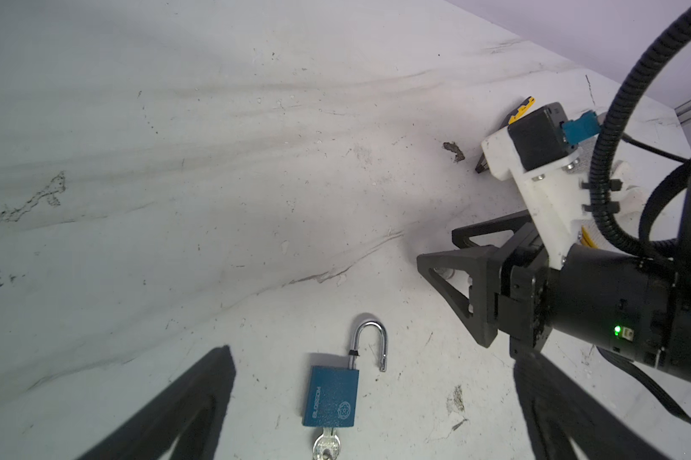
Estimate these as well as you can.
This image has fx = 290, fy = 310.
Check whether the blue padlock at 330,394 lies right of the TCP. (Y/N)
N

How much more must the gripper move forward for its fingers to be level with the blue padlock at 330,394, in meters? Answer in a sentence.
Along where the gripper points, the separation between its tips and the blue padlock at 330,394 is 0.066 m.

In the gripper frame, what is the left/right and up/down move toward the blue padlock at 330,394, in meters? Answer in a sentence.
The in-plane displacement from the gripper axis to the blue padlock at 330,394 amounts to 0.032 m left and 0.121 m down.

